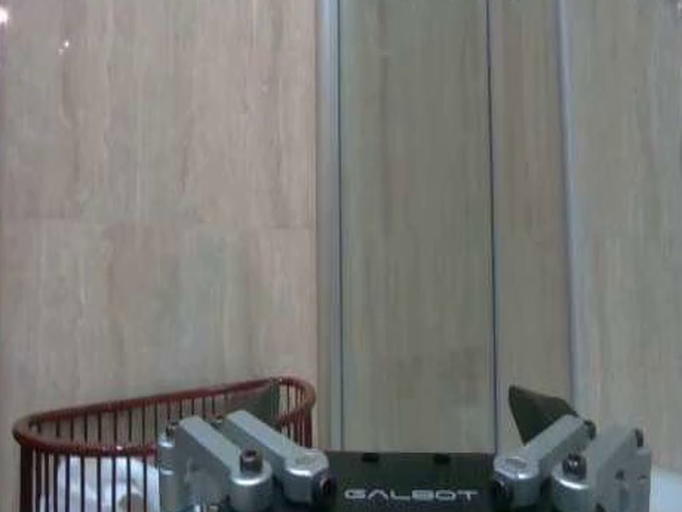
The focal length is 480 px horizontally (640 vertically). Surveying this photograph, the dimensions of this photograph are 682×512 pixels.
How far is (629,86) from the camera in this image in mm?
1231

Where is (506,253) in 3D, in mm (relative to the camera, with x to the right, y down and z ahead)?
(214, -3, 604)

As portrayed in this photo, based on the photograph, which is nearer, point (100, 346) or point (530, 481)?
point (530, 481)

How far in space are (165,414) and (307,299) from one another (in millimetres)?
293

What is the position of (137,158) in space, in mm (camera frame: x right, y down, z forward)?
(-325, -119, 794)

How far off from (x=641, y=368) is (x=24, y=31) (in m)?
1.37

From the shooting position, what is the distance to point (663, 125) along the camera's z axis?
1.16m

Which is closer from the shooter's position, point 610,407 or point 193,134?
point 193,134

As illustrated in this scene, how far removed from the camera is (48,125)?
0.73 m

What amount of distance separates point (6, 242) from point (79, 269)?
0.305ft

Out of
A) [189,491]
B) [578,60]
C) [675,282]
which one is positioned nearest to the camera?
[189,491]

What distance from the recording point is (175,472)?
0.527ft

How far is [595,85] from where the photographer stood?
51.30 inches

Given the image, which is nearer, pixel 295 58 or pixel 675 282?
pixel 295 58

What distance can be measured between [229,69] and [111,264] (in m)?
0.32

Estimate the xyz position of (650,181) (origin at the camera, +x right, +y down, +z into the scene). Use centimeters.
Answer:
(79.5, -14.3, 117.5)

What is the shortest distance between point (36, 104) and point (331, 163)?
1.550 feet

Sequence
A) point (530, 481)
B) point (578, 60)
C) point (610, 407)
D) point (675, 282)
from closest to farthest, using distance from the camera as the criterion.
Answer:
1. point (530, 481)
2. point (675, 282)
3. point (610, 407)
4. point (578, 60)

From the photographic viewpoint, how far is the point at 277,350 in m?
0.91

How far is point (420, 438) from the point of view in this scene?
0.74 metres

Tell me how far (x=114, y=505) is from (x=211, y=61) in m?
0.55

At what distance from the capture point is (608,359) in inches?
48.28

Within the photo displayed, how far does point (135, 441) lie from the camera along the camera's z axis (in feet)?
2.49
